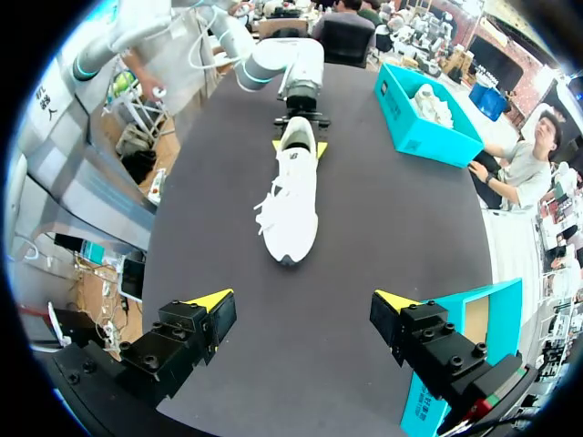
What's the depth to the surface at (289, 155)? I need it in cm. Around 34.4 centimeters.
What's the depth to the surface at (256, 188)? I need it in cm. Around 42.3 centimeters.
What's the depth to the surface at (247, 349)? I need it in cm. Around 30.6 centimeters.
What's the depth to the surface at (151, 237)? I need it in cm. Around 37.0 centimeters.
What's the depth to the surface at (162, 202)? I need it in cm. Around 40.3 centimeters.
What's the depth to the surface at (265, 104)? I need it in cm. Around 53.4 centimeters.
